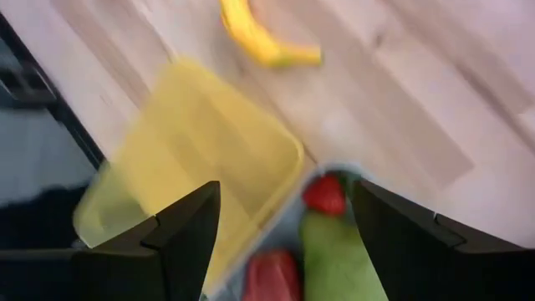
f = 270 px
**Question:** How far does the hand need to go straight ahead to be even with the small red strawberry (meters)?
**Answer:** 0.093

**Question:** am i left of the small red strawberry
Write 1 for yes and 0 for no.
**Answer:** 1

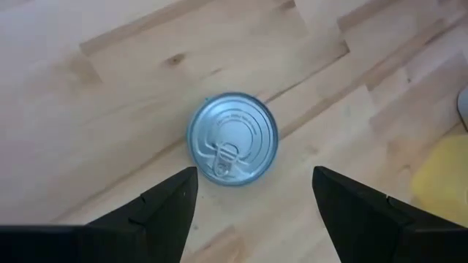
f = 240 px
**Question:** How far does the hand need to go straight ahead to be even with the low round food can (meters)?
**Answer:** 0.105

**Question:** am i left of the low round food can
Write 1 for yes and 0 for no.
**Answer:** 0

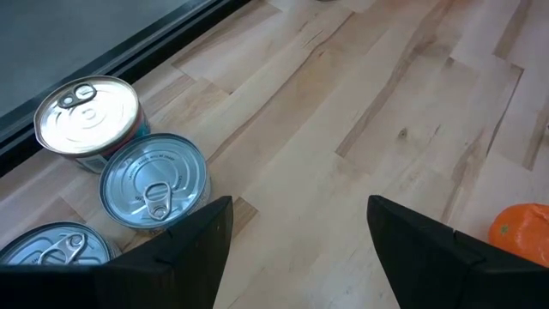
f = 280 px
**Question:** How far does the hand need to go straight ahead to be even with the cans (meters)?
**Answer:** 0.110

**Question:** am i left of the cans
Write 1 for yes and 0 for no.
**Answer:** 0

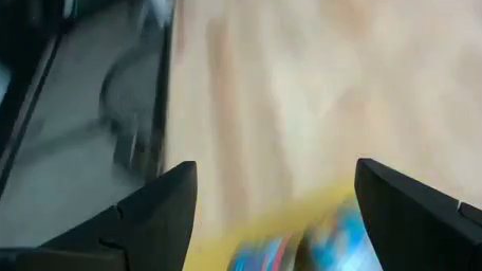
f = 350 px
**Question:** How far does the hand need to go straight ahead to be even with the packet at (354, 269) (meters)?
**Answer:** 0.042

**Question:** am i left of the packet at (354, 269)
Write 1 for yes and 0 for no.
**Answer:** 1

